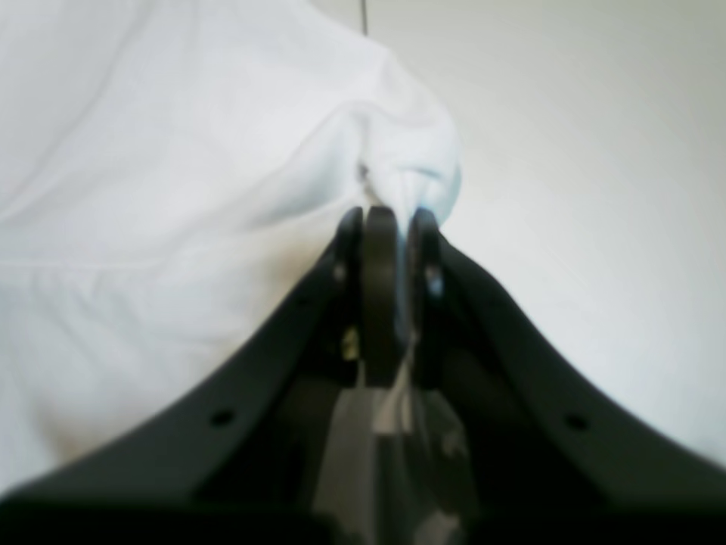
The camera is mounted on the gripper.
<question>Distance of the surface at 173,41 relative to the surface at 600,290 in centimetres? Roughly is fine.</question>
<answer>16</answer>
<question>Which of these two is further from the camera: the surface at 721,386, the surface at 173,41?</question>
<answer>surface at 173,41</answer>
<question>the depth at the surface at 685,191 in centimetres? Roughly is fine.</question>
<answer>10</answer>
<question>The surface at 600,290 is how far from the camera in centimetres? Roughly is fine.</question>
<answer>11</answer>
